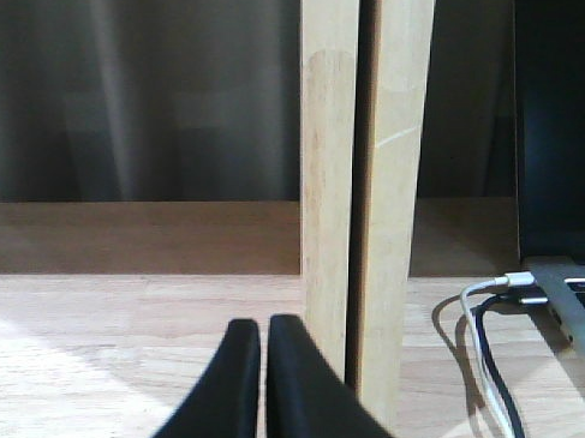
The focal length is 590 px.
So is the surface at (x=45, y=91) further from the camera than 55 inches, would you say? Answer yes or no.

no

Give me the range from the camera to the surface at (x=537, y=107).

43.6 centimeters

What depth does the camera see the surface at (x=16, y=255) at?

46.1 centimeters

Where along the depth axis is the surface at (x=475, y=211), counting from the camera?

53.1 centimeters

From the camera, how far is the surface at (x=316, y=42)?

19.0 centimeters

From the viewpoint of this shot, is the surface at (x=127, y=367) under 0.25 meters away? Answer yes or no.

no

